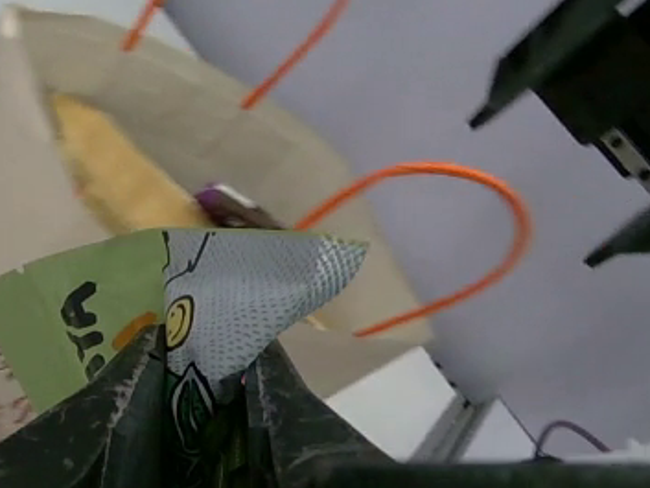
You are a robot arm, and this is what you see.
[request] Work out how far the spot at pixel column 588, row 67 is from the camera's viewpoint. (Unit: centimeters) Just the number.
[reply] 34.9
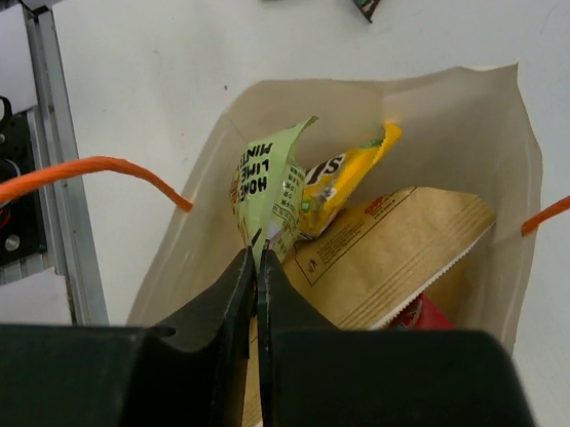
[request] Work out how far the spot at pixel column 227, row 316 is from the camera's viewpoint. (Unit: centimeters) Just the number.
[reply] 8.5
